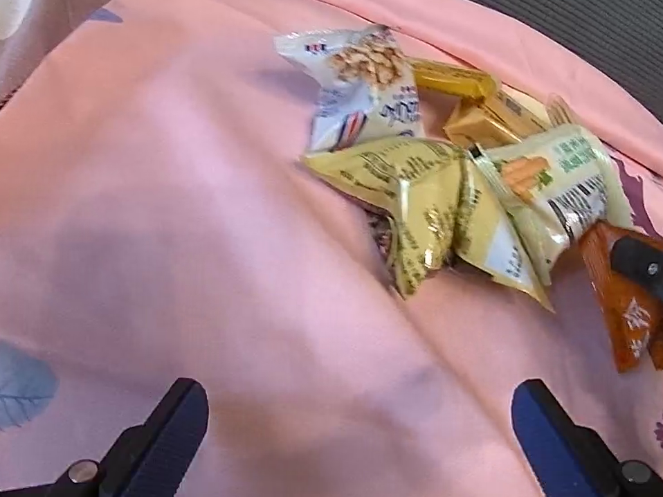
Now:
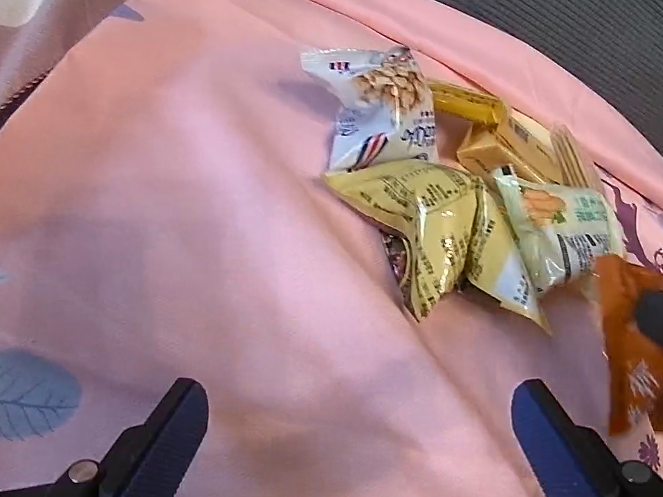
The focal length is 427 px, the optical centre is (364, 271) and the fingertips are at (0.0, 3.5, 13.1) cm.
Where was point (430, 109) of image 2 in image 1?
[411, 84]
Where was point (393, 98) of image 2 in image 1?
[370, 74]
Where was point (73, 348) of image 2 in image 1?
[52, 339]
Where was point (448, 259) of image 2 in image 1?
[433, 233]
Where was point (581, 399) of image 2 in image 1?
[587, 376]
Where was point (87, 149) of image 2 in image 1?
[68, 147]
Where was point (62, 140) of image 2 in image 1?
[43, 141]
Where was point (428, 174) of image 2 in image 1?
[409, 148]
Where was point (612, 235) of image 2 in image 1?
[618, 208]
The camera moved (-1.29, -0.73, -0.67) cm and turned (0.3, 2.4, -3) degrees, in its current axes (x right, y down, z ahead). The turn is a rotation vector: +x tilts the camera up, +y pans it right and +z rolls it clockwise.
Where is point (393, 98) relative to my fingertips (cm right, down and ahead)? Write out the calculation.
Same point in image 1: (370, 74)
Lens distortion: large, but it has little effect on this depth
Without the rotation = (370, 74) rotated by (-0.3, -2.4, 3) degrees = (362, 77)
Parallax in x = 362 − 393 = -31 px
Pixels from centre = 362 − 364 = -2 px
Depth = (focal length × move right − pixels from centre × move ahead) / parallax = (427 × (-1.29) − (-2) × (-0.67)) / (-31) = (-550.83 − 1.34) / (-31) = -552.17 / (-31) = 17.8 cm
Right of the camera ≈ 1.3 cm
Down from the camera ≈ -7.7 cm
Offset = (right, down, depth) − fingertips = (1.3, -7.7, 17.8) − (0.0, 3.5, 13.1) = (1.3, -11.2, 4.7) cm
Between the fingers? no
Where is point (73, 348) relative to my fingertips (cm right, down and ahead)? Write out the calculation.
Same point in image 1: (52, 339)
Lens distortion: too large to triangulate
Depth by eye ≈ 11.1 cm
Right of the camera ≈ -9.2 cm
Down from the camera ≈ 2.4 cm
Offset = (right, down, depth) − fingertips = (-9.2, 2.4, 11.1) − (0.0, 3.5, 13.1) = (-9.2, -1.1, -2.0) cm
Between the fingers? no
